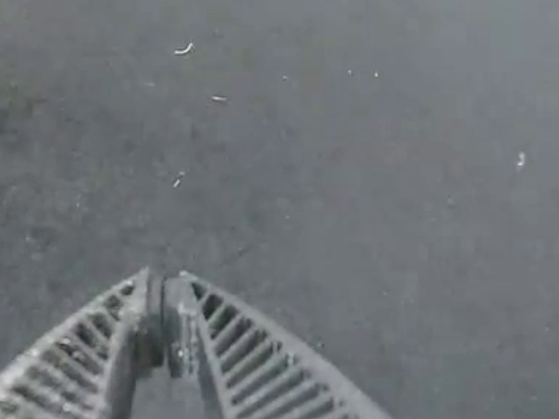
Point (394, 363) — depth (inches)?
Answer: roughly 8.2 in
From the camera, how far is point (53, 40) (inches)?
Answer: roughly 9.8 in
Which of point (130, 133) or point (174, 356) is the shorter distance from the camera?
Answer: point (174, 356)
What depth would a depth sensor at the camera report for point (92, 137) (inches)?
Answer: roughly 9.0 in
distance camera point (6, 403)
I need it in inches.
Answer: roughly 3.6 in
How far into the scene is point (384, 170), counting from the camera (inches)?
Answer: roughly 9.8 in
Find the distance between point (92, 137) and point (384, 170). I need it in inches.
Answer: roughly 4.2 in
